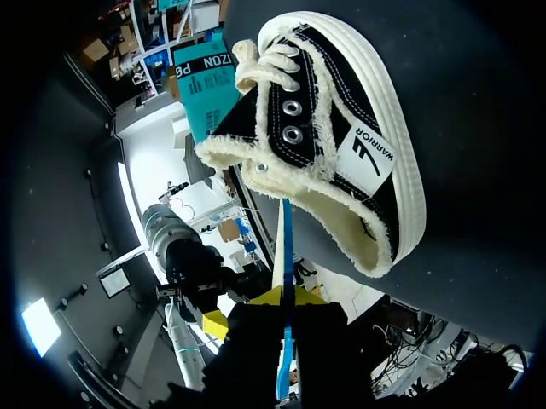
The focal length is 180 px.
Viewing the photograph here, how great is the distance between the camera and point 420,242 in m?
0.124

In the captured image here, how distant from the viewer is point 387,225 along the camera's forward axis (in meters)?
0.103

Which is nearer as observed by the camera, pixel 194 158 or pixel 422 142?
pixel 422 142

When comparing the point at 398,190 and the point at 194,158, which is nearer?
the point at 398,190

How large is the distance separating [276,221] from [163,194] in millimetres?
1692

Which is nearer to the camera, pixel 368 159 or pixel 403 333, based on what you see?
pixel 368 159

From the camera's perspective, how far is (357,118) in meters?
0.090

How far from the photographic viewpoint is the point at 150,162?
2.499m

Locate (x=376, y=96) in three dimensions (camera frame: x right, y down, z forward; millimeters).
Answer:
(59, -77, 84)

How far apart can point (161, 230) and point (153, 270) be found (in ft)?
10.790

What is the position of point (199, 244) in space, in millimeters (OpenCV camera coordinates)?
(-135, 42, 258)

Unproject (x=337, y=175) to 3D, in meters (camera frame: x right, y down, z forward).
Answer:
(0.029, -0.023, 0.095)

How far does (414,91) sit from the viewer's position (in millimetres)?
75

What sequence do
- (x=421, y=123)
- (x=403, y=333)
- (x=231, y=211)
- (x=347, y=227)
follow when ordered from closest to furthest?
(x=421, y=123) < (x=347, y=227) < (x=403, y=333) < (x=231, y=211)

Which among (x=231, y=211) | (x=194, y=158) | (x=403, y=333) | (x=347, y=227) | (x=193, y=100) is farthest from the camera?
(x=194, y=158)

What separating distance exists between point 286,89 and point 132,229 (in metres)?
3.597

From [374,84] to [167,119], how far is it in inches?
149.44

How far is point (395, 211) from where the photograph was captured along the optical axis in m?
0.103

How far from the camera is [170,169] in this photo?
105.36 inches

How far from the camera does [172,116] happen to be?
8.371 feet

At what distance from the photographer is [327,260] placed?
12.52 inches

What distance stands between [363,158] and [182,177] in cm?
334.7

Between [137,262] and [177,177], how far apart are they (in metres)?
1.774
